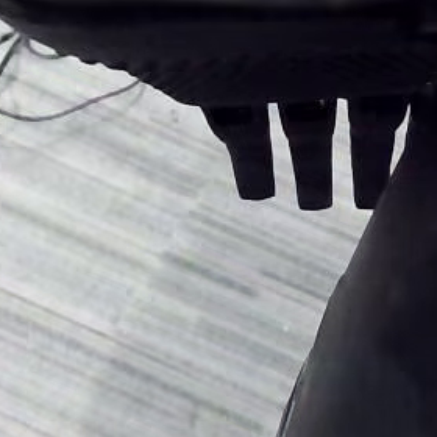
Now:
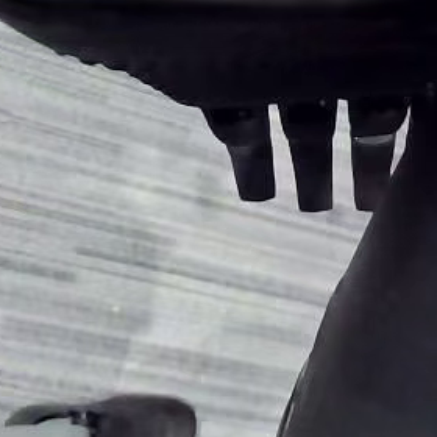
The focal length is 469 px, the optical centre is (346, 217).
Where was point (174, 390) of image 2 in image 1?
hidden
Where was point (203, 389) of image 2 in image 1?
hidden
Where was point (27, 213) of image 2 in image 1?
[227, 232]
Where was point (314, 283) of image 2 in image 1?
out of view
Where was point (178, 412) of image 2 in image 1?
hidden
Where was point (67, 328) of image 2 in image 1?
[244, 337]
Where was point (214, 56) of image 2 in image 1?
on the gripper
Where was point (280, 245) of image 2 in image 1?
hidden
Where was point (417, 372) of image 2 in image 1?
on the gripper
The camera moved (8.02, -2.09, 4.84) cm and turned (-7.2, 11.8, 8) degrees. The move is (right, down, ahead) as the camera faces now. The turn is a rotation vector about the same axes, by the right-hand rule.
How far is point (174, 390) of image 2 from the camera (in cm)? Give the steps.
Match in image 1: hidden, so can't triangulate
Depth ≈ 55.1 cm
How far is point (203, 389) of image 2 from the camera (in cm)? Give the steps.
Match in image 1: hidden, so can't triangulate
Depth ≈ 56.2 cm
